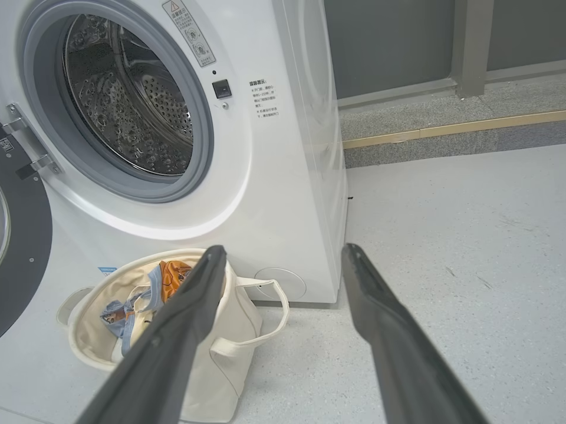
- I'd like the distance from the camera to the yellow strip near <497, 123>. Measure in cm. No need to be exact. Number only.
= 90
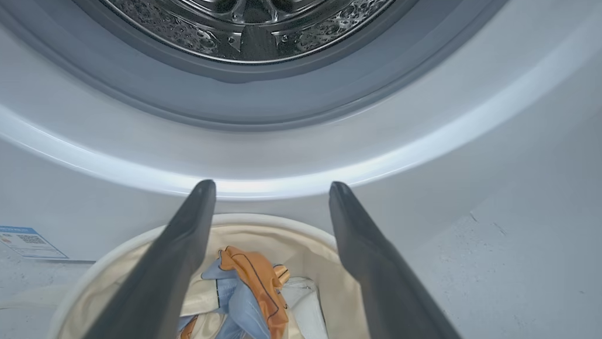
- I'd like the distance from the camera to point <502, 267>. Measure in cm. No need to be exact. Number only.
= 57
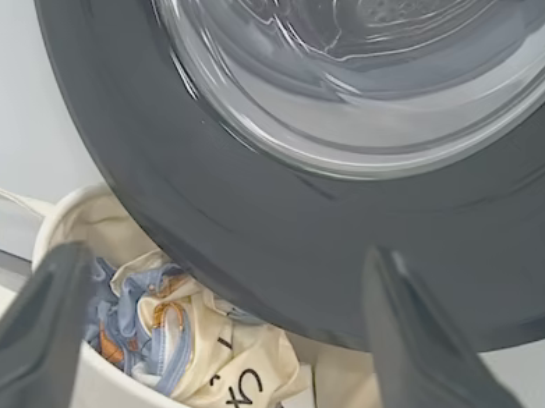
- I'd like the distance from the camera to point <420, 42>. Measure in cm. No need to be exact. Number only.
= 54
